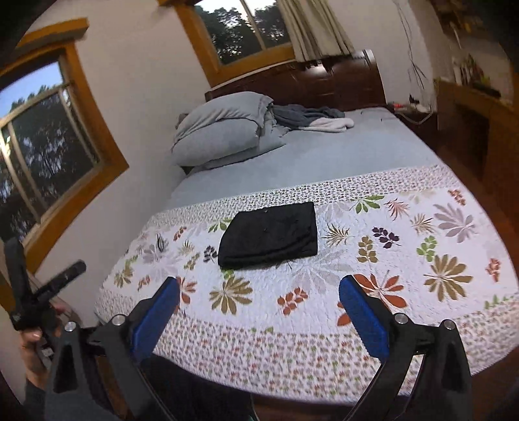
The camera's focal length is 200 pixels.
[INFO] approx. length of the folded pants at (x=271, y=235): 32.4 centimetres
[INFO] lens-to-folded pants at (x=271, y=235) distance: 60.5 centimetres
